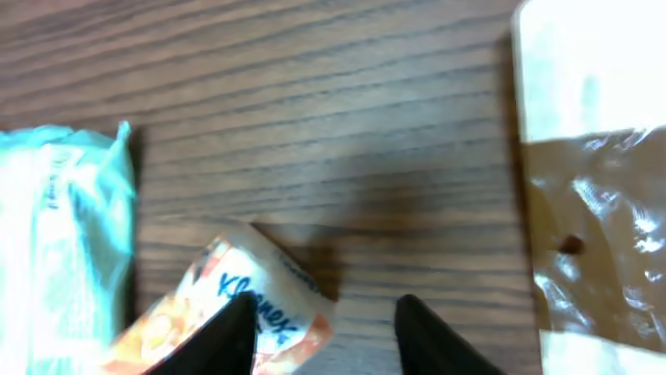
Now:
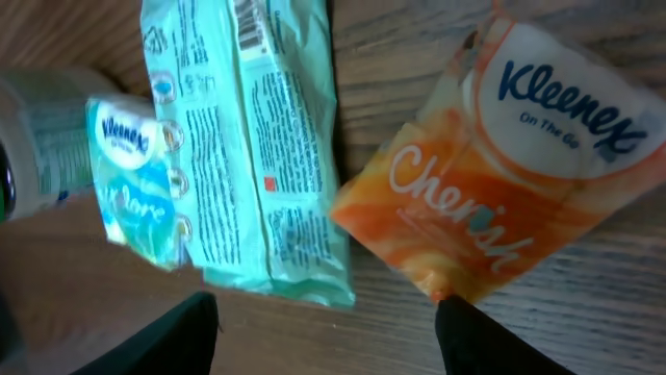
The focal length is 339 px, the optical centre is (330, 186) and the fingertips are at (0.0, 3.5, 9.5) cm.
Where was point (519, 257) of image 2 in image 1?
out of view
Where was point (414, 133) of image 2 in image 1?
[167, 307]
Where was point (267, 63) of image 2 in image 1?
[63, 229]
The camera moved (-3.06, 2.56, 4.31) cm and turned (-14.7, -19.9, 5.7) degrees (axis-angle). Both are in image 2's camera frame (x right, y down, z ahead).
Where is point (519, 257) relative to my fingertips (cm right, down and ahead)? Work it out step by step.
Same point in image 1: out of view, so can't triangulate
Estimated depth ≈ 8.9 cm
Right of the camera = (x - centre x) · depth / focal length = (519 - 330) · 8.9 / 339 = 5.0 cm
Down from the camera = (y - centre y) · depth / focal length = (257 - 186) · 8.9 / 339 = 1.9 cm
Offset = (right, down, depth) - fingertips = (5.0, 1.9, 8.9) - (0.0, 3.5, 9.5) = (5.0, -1.6, -0.6) cm
Between the fingers? no
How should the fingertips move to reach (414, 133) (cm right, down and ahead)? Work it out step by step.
Same point in image 1: (167, 307)
Lens distortion: small
With the camera's turn undone = (167, 307) rotated by (14.7, 19.9, -5.7) degrees = (308, 216)
Disparity in x = 308 - 414 = -106 px
Pixels from centre = 308 - 330 = -22 px
Depth = (focal length · move right - pixels from centre · move ahead) / disparity = (339 · (-3.06) - (-22) · 4.31) / (-106) = (-1037.34 - (-94.82)) / (-106) = -942.52 / (-106) = 8.9 cm
Right of the camera = (x - centre x) · depth / focal length = (414 - 330) · 8.9 / 339 = 2.2 cm
Down from the camera = (y - centre y) · depth / focal length = (133 - 186) · 8.9 / 339 = -1.4 cm
Offset = (right, down, depth) - fingertips = (2.2, -1.4, 8.9) - (0.0, 3.5, 9.5) = (2.2, -4.9, -0.6) cm
Between the fingers? no
